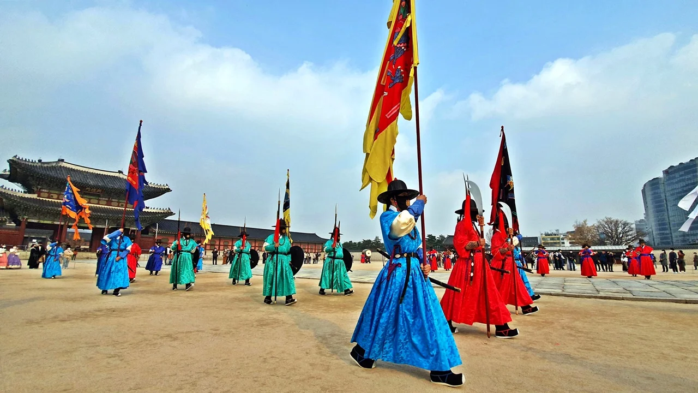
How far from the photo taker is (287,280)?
7.56 metres

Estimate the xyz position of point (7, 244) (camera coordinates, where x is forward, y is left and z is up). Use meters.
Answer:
(27.70, 28.80, -4.08)

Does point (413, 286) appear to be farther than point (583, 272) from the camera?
No

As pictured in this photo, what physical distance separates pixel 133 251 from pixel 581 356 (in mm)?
14886

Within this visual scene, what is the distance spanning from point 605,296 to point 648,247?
10799mm

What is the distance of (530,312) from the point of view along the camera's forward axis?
20.5ft

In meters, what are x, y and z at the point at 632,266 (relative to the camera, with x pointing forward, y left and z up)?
(16.33, -14.13, -3.49)

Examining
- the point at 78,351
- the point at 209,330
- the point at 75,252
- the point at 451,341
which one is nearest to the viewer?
the point at 451,341

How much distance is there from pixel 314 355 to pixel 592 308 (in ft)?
20.4

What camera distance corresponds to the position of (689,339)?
4227mm

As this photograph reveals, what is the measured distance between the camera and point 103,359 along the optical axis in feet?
10.8

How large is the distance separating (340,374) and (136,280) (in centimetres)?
1290

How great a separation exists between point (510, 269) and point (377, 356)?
4.42m

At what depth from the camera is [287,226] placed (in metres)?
8.27

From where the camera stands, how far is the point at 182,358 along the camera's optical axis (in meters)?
3.37

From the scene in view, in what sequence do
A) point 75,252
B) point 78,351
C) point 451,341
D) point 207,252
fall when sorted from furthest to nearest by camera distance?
point 207,252 → point 75,252 → point 78,351 → point 451,341

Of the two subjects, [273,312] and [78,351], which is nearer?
[78,351]

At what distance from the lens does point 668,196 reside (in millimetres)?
39188

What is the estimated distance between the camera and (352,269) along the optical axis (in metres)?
25.6

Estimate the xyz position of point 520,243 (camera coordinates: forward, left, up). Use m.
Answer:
(7.20, -3.76, -1.04)

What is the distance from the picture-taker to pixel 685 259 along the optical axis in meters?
32.2

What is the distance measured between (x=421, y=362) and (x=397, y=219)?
1.29 meters

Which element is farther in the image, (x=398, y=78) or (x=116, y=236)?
(x=116, y=236)
